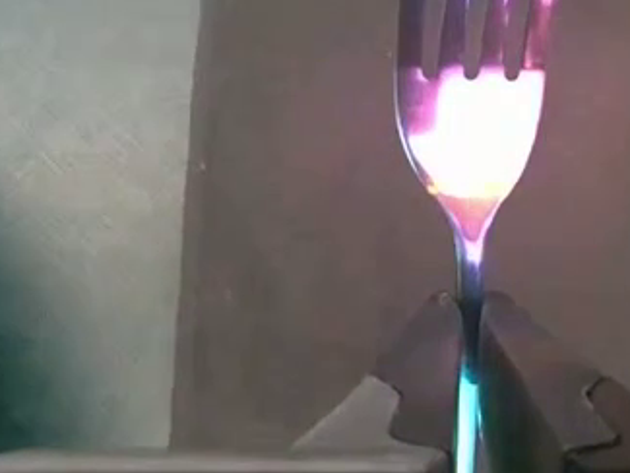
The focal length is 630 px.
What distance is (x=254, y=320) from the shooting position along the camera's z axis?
148 mm

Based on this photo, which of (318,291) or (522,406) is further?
(318,291)

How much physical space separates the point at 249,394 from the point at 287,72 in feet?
0.245

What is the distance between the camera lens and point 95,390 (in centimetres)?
16.0

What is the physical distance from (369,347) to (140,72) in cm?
8.1

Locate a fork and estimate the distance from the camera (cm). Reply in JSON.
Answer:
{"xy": [470, 86], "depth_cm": 10.3}

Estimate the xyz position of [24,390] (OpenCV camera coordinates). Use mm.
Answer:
(-69, 37, 162)

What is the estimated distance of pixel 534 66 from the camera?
10.2 centimetres

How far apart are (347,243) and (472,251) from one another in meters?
0.040

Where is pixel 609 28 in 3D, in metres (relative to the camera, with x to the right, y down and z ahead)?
(0.063, -0.045, 0.124)

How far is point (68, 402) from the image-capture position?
0.529 ft

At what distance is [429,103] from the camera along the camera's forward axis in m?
0.105

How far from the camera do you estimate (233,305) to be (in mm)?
149

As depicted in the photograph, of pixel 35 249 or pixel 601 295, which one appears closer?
pixel 601 295

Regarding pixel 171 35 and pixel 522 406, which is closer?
pixel 522 406

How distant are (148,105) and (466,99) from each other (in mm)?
77

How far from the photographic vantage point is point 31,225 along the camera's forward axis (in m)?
0.156

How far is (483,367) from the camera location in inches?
3.54
